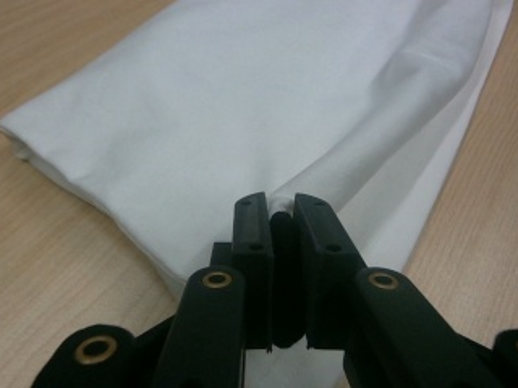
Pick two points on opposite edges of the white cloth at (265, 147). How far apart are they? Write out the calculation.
Physical size ≈ 21.6 cm
Edge pixels: (16, 147), (457, 147)
Apparent size = 457 - 16 = 441 px
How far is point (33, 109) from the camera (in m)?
0.169
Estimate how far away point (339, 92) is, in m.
0.193
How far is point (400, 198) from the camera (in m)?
0.160
